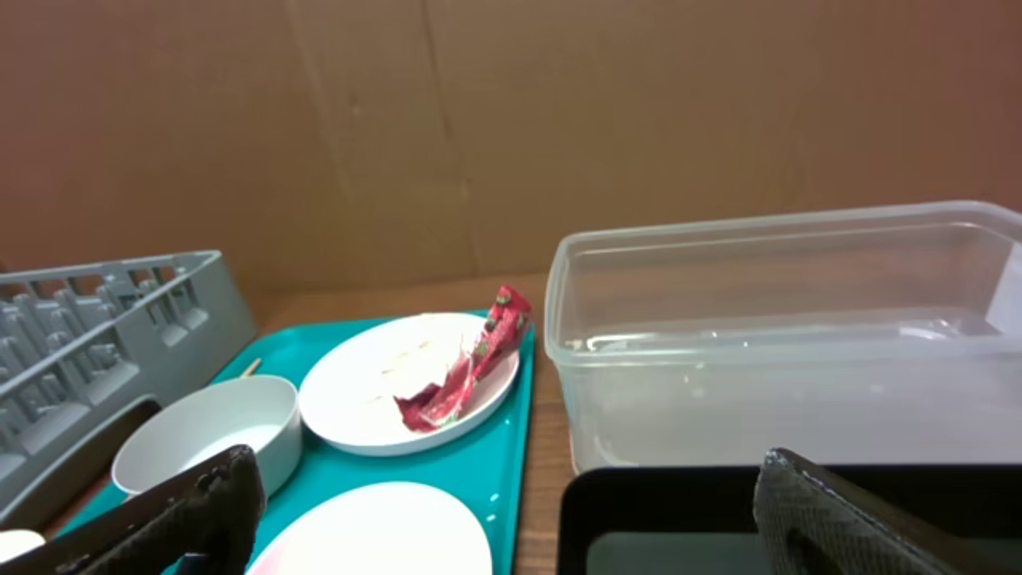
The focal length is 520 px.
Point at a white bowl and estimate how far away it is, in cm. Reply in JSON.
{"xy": [240, 412], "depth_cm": 41.6}
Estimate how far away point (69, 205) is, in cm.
69.0
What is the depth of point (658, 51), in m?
0.519
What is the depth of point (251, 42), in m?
0.565
